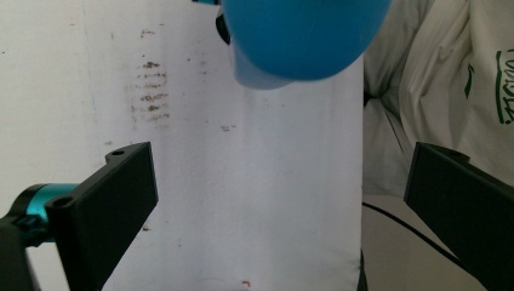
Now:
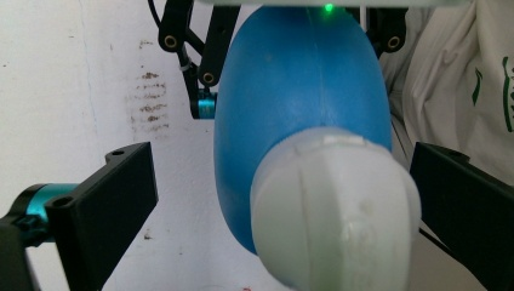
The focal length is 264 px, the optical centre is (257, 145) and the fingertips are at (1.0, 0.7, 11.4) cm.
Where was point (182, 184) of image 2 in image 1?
[182, 175]
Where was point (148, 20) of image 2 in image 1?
[150, 9]
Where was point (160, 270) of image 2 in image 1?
[158, 263]
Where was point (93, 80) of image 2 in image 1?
[94, 69]
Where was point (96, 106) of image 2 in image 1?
[96, 94]
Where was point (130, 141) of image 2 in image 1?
[129, 131]
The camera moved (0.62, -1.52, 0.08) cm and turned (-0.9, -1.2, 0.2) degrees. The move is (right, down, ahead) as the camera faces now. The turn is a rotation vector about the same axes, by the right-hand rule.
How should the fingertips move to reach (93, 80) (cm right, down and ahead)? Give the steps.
In image 1: (94, 69)
Lens distortion: small
Corrected for the turn = (94, 69) rotated by (0.9, 1.2, -0.2) degrees = (101, 66)
Shift in y = 66 - 80 = -14 px
Pixels from centre = 66 - 145 = -79 px
Depth = (focal length × move down - pixels from centre × move ahead) / shift = (264 × (-1.52) - (-79) × 0.08) / (-14) = (-401.28 - (-6.32)) / (-14) = -394.96 / (-14) = 28.2 cm
Right of the camera = (x - centre x) × depth / focal length = (93 - 257) × 28.2 / 264 = -17.5 cm
Down from the camera = (y - centre y) × depth / focal length = (80 - 145) × 28.2 / 264 = -6.9 cm
From the fingertips = (right, down, depth) - fingertips = (-17.5, -6.9, 28.2) - (1.0, 0.7, 11.4) = (-18.5, -7.6, 16.8) cm
If I closed now, would that point be between the fingertips? no
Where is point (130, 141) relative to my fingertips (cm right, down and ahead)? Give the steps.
In image 1: (129, 131)
Lens distortion: small
Corrected for the turn = (129, 131) rotated by (0.9, 1.2, -0.2) degrees = (136, 127)
Shift in y = 127 - 141 = -14 px
Pixels from centre = 127 - 145 = -18 px
Depth = (focal length × move down - pixels from centre × move ahead) / shift = (264 × (-1.52) - (-18) × 0.08) / (-14) = (-401.28 - (-1.44)) / (-14) = -399.84 / (-14) = 28.6 cm
Right of the camera = (x - centre x) × depth / focal length = (130 - 257) × 28.6 / 264 = -13.8 cm
Down from the camera = (y - centre y) × depth / focal length = (141 - 145) × 28.6 / 264 = -0.4 cm
From the fingertips = (right, down, depth) - fingertips = (-13.8, -0.4, 28.6) - (1.0, 0.7, 11.4) = (-14.8, -1.1, 17.2) cm
If I closed now, would that point be between the fingertips? no
